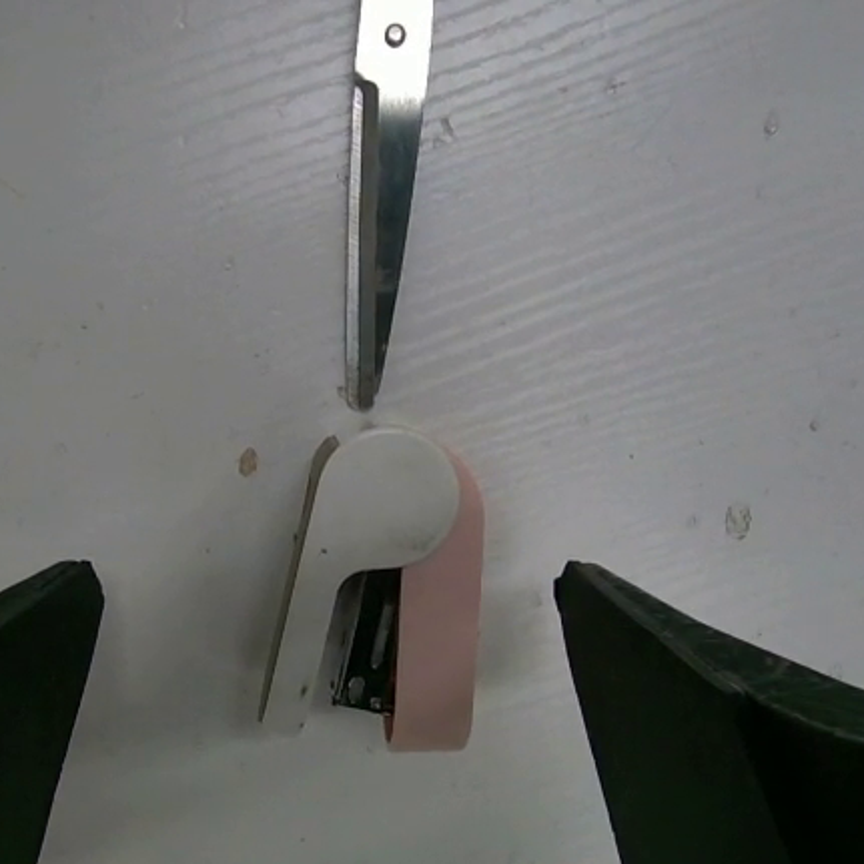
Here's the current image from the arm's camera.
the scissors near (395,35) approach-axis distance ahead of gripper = 8.2 centimetres.
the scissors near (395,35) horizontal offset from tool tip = Right: 1.3 centimetres.
